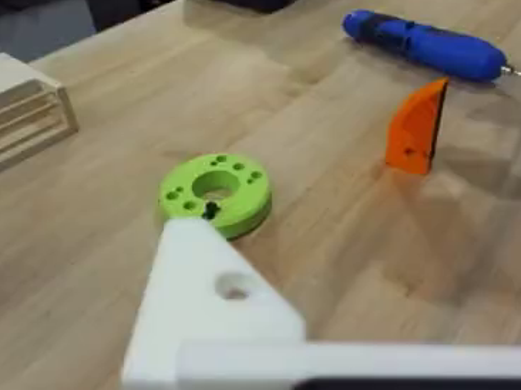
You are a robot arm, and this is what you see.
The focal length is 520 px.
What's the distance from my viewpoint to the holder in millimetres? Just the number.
404
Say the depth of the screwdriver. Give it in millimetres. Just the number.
585
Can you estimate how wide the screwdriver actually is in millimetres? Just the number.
44
